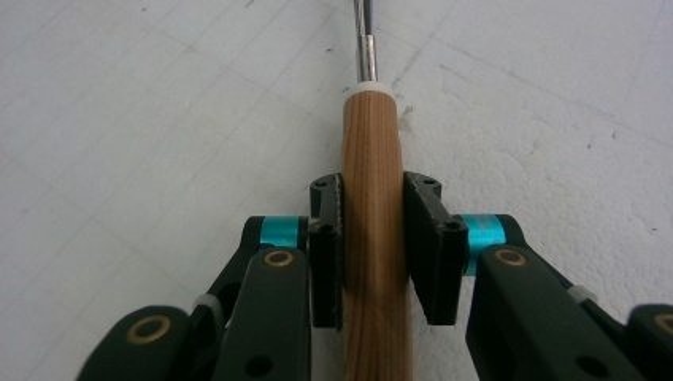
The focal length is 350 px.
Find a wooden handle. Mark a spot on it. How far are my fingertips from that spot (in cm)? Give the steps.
Where the fingertips would meet: at (363, 210), depth ≈ 11.2 cm
Wooden handle: at (373, 197), depth ≈ 8.5 cm
Ahead = object depth - fingertip depth = 8.5 - 11.2 = -2.7 cm
Right of the fingertips ≈ 0.0 cm
Down from the fingertips ≈ -0.5 cm
Distance = √(ahead² + right² + down²) = √((-2.7)² + 0.0² + (-0.5)²) = 2.7 cm
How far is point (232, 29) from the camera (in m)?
0.14
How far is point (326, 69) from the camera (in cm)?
13.0
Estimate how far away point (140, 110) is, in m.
0.12
